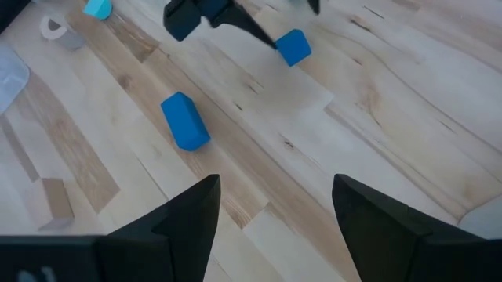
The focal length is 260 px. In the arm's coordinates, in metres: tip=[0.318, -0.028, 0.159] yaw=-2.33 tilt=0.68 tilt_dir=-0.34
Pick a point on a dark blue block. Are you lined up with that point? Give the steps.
Dark blue block: pixel (186, 121)
Where the gripper would land if lowered vertically: (315, 201)
Offset right in the image ≈ -0.133 m
Offset up in the image ≈ 0.088 m
Image right, in the arm's axes = (cos(yaw), sin(yaw)) = (cos(-2.33), sin(-2.33)) = (-0.688, -0.725)
Image up, in the arm's axes = (-sin(yaw), cos(yaw)) = (0.725, -0.688)
Move = offset right × image right + offset up × image up = -0.133 × (-0.688, -0.725) + 0.088 × (0.725, -0.688) = (0.155, 0.036) m
Target = tip + move = (0.318, -0.028) + (0.155, 0.036) = (0.473, 0.008) m
Length of the move = √(0.155² + 0.036²) = 0.159 m
Lined up (within 0.02 m)? 0.159 ≥ 0.02, so no
